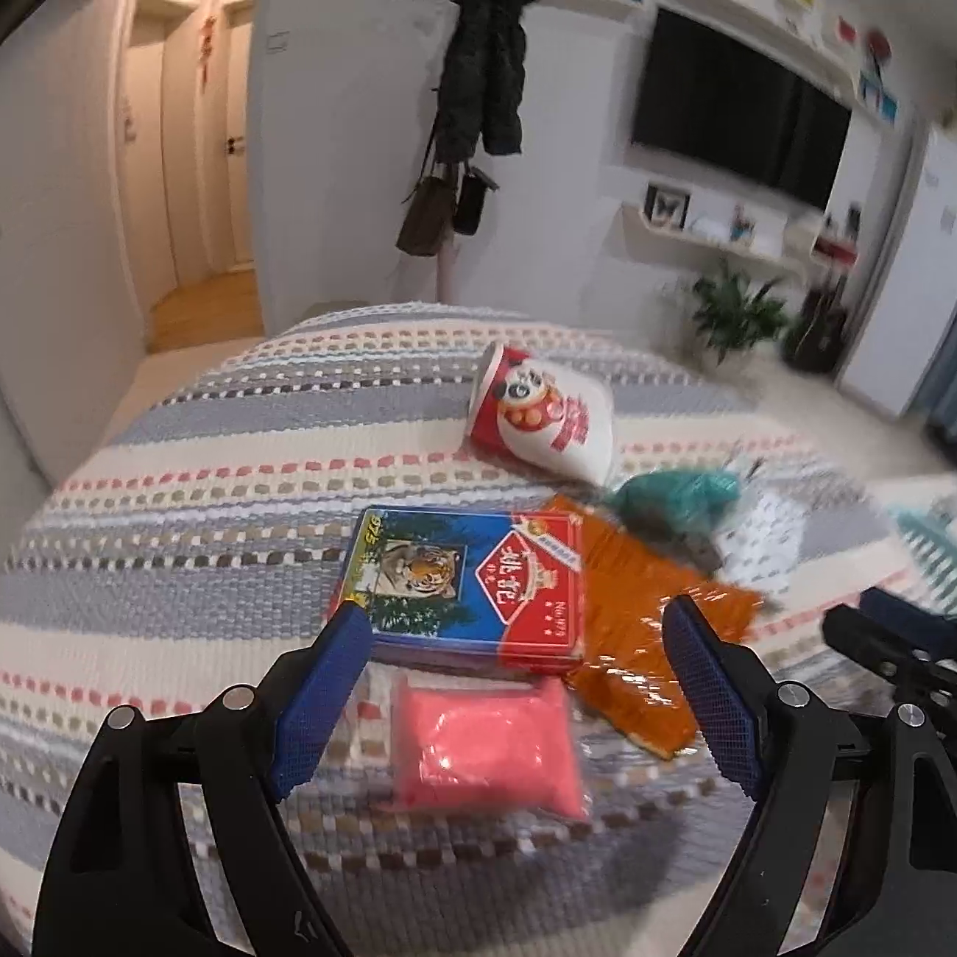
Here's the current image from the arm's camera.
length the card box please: Approximately 87 mm
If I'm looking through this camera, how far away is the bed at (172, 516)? Approximately 182 mm
